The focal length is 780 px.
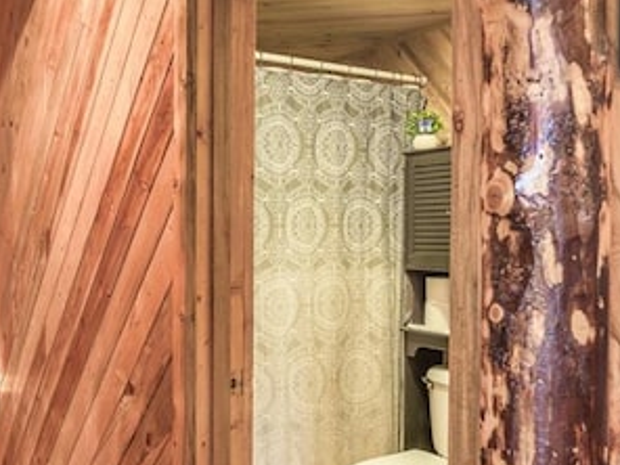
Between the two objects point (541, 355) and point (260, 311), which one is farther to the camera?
point (260, 311)

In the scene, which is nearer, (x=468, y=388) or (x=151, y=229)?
(x=468, y=388)

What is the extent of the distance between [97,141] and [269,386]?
4.44 ft

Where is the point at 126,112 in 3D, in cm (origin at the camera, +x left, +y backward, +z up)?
(55, -231, 36)

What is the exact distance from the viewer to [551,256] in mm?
1037

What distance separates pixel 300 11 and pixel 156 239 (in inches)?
89.6

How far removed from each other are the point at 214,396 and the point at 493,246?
40.8 inches

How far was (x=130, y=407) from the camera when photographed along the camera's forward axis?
89.9 inches

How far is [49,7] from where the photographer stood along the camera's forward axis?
10.00ft

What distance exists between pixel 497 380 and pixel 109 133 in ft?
5.55

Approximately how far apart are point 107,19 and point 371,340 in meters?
1.89

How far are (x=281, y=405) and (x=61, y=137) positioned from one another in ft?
4.77

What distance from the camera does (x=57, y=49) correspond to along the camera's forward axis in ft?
9.62

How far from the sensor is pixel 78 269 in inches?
106

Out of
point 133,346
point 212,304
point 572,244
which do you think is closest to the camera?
point 572,244

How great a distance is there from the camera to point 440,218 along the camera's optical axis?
11.4 feet

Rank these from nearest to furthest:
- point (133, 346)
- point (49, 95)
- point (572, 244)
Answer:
point (572, 244) → point (133, 346) → point (49, 95)

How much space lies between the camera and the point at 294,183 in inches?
134

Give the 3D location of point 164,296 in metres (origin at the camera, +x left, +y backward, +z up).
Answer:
(0.39, -2.07, -0.17)

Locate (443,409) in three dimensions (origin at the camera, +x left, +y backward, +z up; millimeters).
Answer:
(-574, -3380, -768)

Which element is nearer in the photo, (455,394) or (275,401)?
(455,394)

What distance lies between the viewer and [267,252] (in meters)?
3.32

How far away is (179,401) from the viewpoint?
193cm
